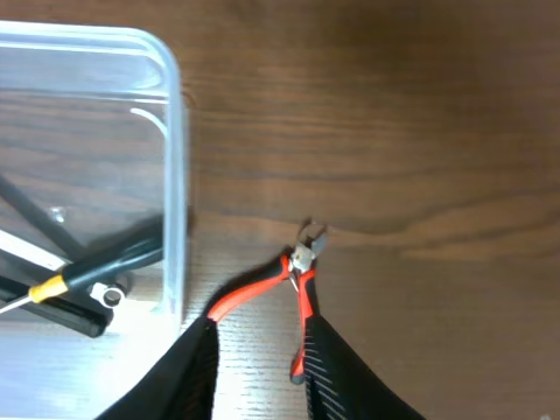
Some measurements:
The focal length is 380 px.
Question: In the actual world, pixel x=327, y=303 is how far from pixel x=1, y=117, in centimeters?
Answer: about 25.3cm

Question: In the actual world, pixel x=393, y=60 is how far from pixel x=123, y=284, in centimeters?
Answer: about 23.6cm

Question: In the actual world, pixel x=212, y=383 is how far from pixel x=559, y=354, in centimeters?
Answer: about 29.7cm

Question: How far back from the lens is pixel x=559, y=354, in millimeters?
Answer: about 284mm

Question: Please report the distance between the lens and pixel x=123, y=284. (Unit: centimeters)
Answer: about 25.4cm

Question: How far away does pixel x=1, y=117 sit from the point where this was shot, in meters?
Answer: about 0.235m

